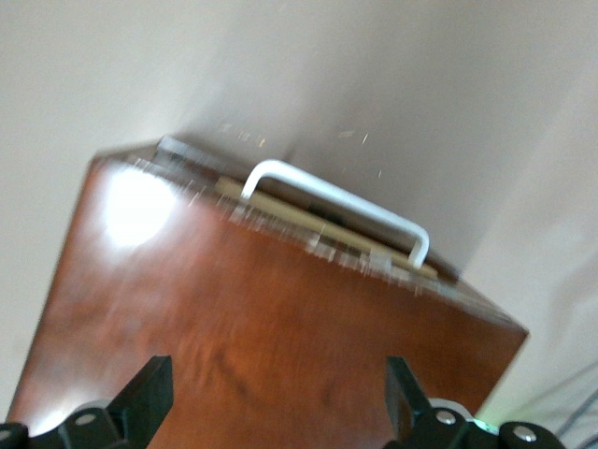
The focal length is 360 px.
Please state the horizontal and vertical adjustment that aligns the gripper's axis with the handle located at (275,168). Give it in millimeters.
left 11mm, up 98mm
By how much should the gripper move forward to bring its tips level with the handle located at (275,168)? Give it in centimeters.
12.6cm
